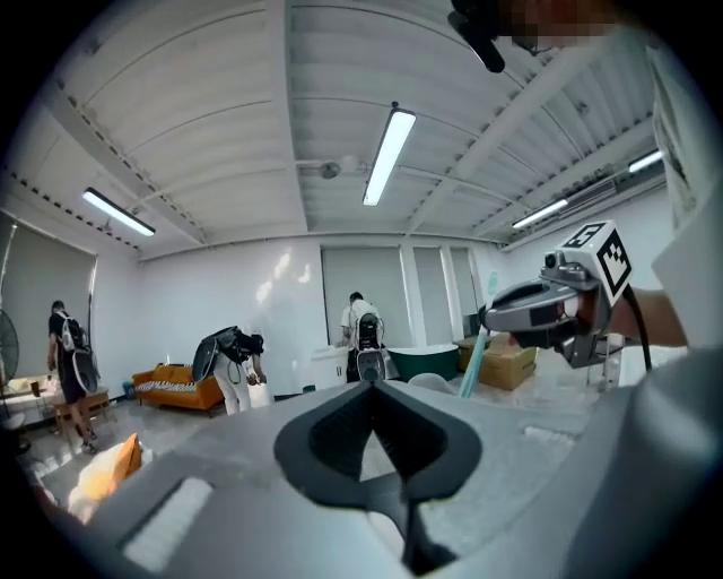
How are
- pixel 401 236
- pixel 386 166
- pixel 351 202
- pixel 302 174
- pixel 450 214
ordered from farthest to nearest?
pixel 401 236 > pixel 450 214 > pixel 351 202 > pixel 302 174 > pixel 386 166

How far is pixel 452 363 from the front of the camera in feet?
7.537

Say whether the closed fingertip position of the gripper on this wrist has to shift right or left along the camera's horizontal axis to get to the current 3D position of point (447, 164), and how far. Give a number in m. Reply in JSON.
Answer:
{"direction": "right", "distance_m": 0.955}

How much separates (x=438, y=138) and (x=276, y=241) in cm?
266.5

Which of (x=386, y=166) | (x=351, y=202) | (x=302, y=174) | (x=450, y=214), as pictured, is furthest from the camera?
(x=450, y=214)

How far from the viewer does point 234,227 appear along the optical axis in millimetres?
2273

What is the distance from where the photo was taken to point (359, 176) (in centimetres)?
177.5

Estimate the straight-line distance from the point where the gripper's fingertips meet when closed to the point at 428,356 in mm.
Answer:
2426

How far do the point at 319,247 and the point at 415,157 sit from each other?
1.931 metres

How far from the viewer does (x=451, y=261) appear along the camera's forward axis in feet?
10.722

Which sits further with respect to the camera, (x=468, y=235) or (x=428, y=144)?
(x=468, y=235)

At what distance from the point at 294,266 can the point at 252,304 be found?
0.905 m

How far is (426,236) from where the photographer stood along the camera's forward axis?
3.241 m

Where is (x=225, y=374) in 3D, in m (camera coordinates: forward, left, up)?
(1.290, 1.360, -0.816)

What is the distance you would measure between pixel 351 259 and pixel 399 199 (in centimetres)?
126.2

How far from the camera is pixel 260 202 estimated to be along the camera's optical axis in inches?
74.55

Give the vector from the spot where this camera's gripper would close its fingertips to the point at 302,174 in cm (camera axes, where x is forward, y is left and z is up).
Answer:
(150.3, 70.2, 134.6)

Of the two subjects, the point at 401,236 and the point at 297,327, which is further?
the point at 401,236

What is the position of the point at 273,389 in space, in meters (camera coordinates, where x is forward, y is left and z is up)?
(2.255, 1.413, -1.531)

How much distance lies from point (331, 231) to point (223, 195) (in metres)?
1.612

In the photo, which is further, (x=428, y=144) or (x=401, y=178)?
(x=401, y=178)

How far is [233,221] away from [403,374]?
3.471m

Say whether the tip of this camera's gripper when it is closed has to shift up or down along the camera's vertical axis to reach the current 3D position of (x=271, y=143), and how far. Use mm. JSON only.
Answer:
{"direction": "up", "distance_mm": 1388}

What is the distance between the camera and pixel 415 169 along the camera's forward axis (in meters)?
1.480

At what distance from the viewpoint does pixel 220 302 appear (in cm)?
227.2

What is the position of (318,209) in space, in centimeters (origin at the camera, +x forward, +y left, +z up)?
(231.3, 68.7, 119.6)

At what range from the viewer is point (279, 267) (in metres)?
2.570
